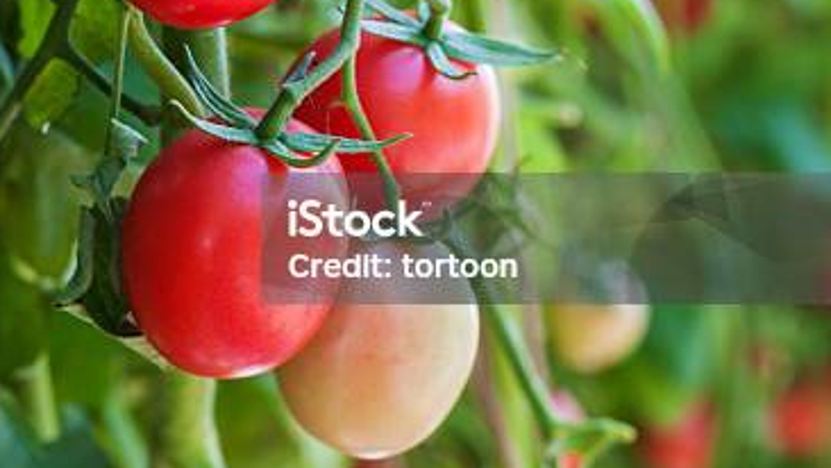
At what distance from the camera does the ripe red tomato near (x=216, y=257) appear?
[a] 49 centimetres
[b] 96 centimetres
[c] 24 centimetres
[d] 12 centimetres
a
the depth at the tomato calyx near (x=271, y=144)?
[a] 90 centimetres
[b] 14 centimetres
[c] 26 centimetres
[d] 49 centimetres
d
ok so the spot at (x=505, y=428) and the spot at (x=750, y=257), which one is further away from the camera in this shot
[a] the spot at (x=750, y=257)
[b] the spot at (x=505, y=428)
b
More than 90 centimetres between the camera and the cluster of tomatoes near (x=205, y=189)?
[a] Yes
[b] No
b
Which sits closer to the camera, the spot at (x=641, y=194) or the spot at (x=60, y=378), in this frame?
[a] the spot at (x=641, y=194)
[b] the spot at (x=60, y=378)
a
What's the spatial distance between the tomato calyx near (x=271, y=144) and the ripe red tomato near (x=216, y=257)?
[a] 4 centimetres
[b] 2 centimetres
b
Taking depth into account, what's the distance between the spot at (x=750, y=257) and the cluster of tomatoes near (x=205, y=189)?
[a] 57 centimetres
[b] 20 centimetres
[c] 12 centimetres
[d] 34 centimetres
c
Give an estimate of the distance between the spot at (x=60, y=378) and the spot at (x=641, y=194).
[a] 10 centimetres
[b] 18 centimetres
b
